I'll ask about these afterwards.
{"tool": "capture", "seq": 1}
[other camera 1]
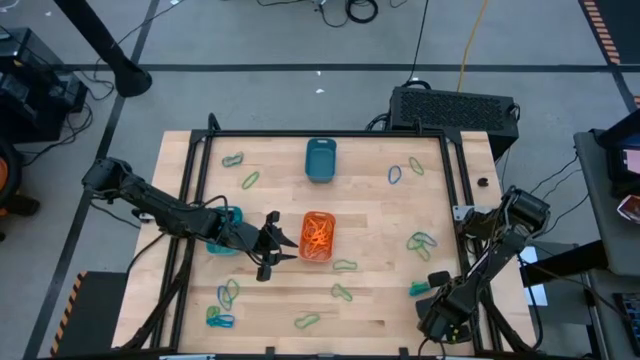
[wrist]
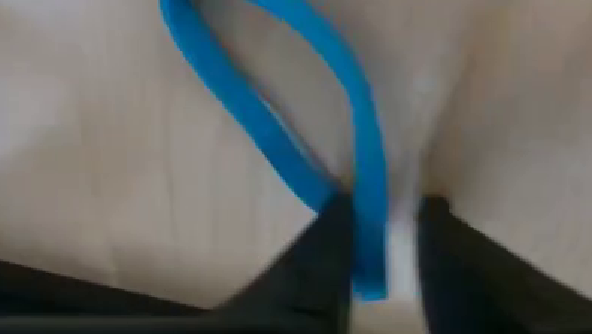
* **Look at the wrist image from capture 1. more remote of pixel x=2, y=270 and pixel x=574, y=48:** pixel x=2, y=270
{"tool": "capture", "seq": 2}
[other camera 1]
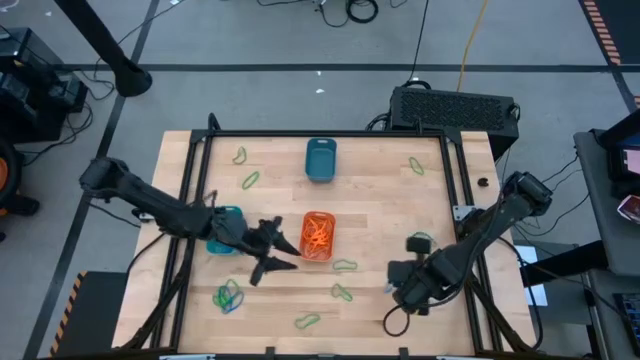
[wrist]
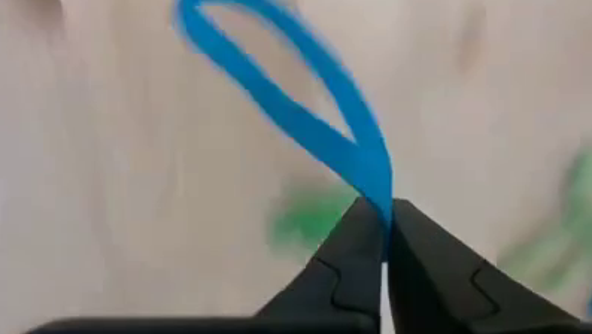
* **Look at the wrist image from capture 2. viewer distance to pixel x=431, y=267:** 7 cm
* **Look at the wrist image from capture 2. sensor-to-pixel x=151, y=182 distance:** 22 cm
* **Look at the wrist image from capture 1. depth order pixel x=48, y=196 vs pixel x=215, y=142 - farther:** pixel x=48, y=196
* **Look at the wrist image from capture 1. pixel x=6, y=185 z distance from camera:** 12 cm
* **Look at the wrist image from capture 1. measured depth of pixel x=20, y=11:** 9 cm
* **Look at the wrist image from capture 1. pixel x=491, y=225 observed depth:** 9 cm
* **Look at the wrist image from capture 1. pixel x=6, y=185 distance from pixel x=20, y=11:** 5 cm
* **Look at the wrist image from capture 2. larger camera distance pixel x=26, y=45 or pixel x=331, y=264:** pixel x=26, y=45
